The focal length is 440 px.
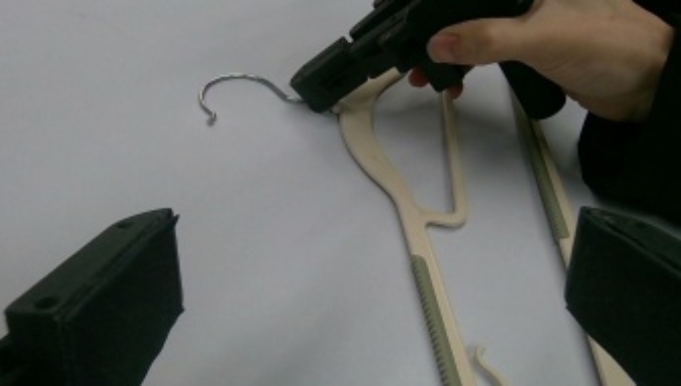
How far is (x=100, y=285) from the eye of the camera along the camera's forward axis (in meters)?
0.065

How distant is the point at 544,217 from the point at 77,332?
0.223 m

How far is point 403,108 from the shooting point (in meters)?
0.278

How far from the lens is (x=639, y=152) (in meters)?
0.227

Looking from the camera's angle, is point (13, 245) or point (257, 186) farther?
point (257, 186)

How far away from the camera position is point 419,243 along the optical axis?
20.0 cm

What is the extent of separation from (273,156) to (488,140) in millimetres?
131

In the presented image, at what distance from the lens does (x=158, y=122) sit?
0.233 metres

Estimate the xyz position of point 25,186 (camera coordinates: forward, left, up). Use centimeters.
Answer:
(19.0, 14.0, 0.3)

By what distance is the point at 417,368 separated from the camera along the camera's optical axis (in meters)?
0.163

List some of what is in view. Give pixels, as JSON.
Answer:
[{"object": "hanger", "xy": [425, 271]}]

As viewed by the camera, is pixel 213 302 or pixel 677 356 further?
pixel 213 302

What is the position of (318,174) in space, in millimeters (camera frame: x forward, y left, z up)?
(225, 12, 9)

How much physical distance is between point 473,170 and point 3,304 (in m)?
0.224

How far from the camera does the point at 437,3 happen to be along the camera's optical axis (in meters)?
0.208

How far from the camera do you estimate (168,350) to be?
15.2 centimetres

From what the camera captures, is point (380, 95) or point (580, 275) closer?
point (580, 275)

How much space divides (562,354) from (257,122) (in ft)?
0.607
